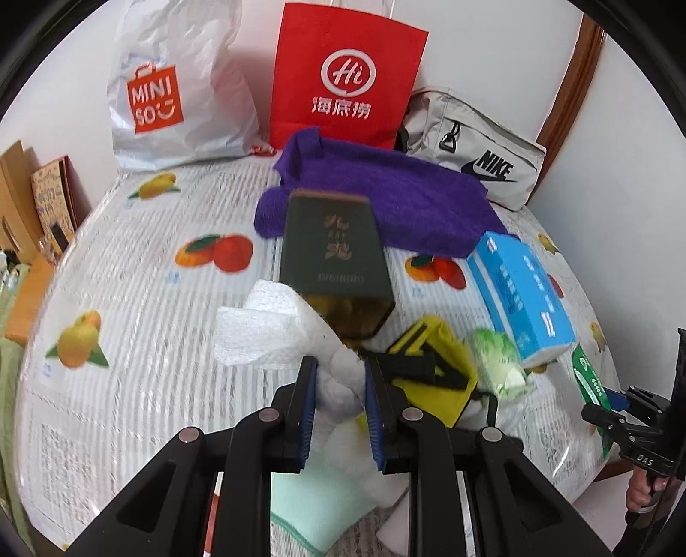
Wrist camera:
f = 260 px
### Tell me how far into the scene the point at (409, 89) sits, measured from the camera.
32.9 cm.

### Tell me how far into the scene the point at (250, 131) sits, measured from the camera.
34.9 cm.

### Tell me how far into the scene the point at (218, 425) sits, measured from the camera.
15.8 cm.

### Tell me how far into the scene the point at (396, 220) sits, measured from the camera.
27.2 cm.

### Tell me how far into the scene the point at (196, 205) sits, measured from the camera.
28.1 cm.

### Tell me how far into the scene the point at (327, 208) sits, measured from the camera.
21.7 cm.

